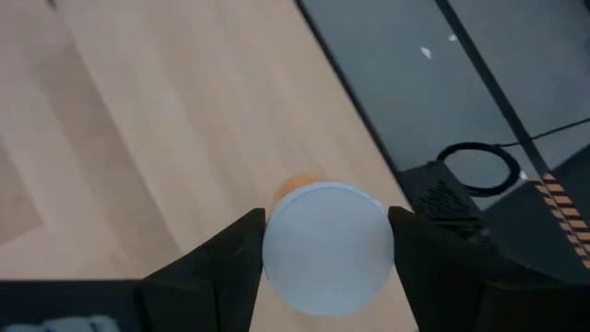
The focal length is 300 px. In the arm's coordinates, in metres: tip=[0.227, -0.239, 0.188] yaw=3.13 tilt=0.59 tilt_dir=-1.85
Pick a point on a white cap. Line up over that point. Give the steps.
White cap: pixel (324, 244)
Where the gripper would land: (325, 218)
Error right in the image ≈ -0.003 m
Error up in the image ≈ -0.009 m
Image right, in the arm's axes = (cos(yaw), sin(yaw)) = (cos(3.13), sin(3.13)) = (-1.000, 0.012)
Image up, in the arm's axes = (-sin(yaw), cos(yaw)) = (-0.012, -1.000)
Move = error right × image right + error up × image up = -0.003 × (-1.000, 0.012) + (-0.009) × (-0.012, -1.000) = (0.003, 0.009) m
New position = tip + move = (0.227, -0.239) + (0.003, 0.009) = (0.230, -0.230) m
Distance to move = √(0.003² + 0.009²) = 0.009 m
Already lined up (within 0.02 m)? 0.009 < 0.02, so yes
